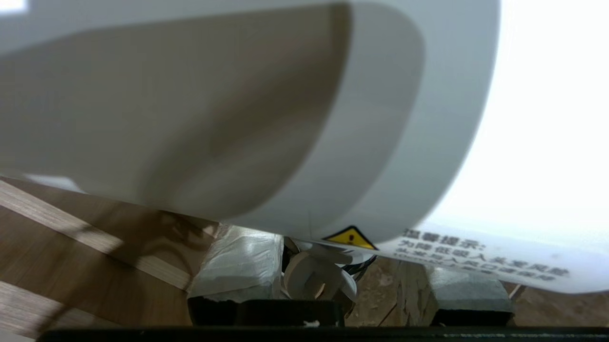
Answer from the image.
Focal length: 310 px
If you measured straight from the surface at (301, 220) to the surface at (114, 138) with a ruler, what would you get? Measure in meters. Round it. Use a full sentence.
The estimated distance from the surface at (114, 138) to the surface at (301, 220) is 0.04 meters.
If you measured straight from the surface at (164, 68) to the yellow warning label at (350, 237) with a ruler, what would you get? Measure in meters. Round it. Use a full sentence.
The estimated distance from the yellow warning label at (350, 237) to the surface at (164, 68) is 0.05 meters.
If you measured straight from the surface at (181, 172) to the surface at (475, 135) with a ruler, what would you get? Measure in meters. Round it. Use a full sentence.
The estimated distance from the surface at (475, 135) to the surface at (181, 172) is 0.06 meters.
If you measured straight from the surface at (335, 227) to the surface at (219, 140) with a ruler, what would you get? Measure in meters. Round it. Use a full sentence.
The estimated distance from the surface at (219, 140) to the surface at (335, 227) is 0.03 meters.
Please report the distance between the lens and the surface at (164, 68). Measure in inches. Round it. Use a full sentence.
The camera is separated from the surface at (164, 68) by 2 inches.
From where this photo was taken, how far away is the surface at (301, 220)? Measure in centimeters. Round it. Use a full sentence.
From the lens, the surface at (301, 220) is about 7 centimeters away.
